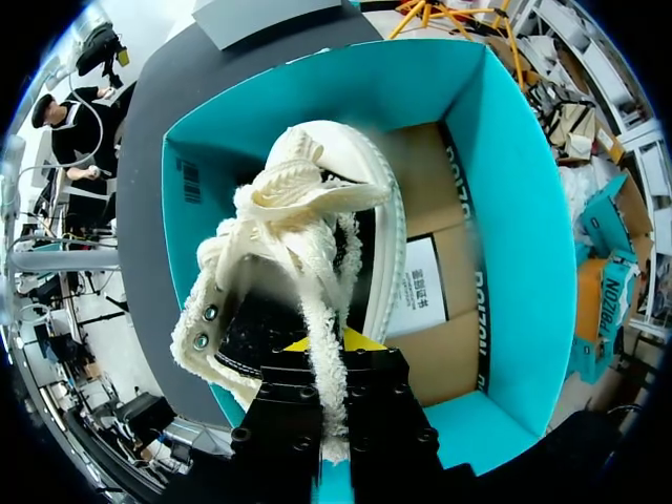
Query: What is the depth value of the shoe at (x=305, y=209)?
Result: Approximately 94 mm.
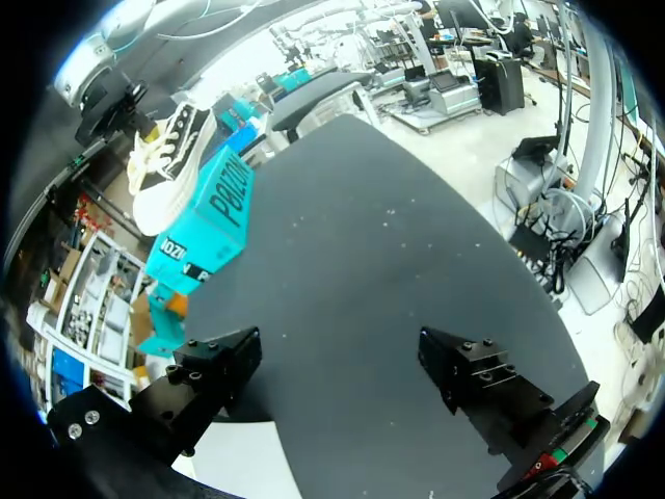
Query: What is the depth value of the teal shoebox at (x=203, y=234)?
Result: Approximately 408 mm.
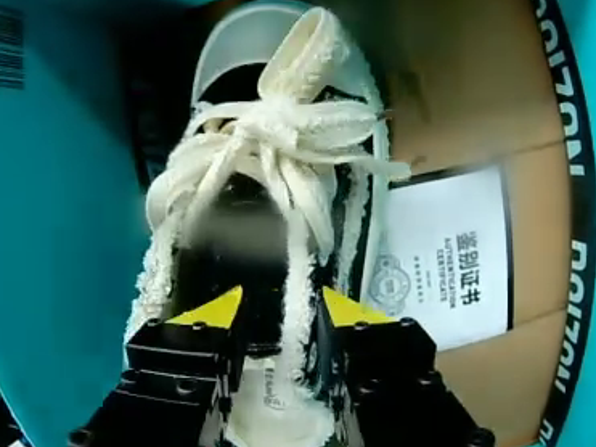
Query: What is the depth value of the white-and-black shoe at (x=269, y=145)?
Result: Approximately 109 mm.
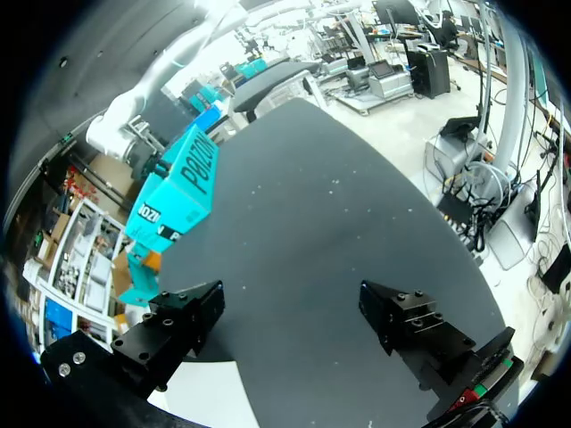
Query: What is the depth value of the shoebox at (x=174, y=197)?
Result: Approximately 402 mm.
